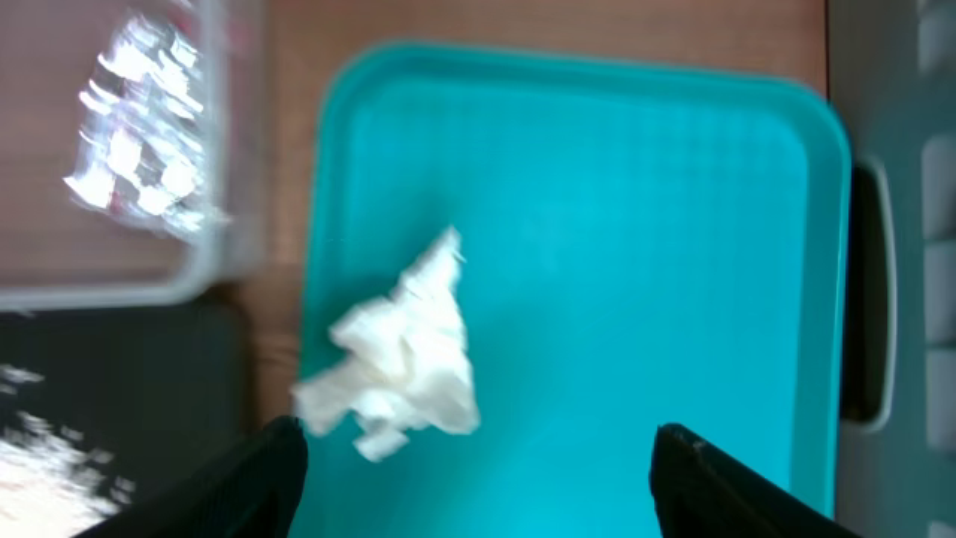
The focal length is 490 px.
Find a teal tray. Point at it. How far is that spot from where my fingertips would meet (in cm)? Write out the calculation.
Where the fingertips would meet: at (474, 442), depth ≈ 9.5 cm
Teal tray: at (638, 186), depth ≈ 28.5 cm
Ahead = object depth − fingertip depth = 28.5 − 9.5 = 19.0 cm
Right of the fingertips ≈ 9.5 cm
Down from the fingertips ≈ -8.3 cm
Total distance = √(ahead² + right² + down²) = √(19.0² + 9.5² + (-8.3)²) = 22.8 cm
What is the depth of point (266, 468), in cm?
7.9
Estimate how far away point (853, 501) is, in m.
0.283
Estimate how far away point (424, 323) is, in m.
0.250
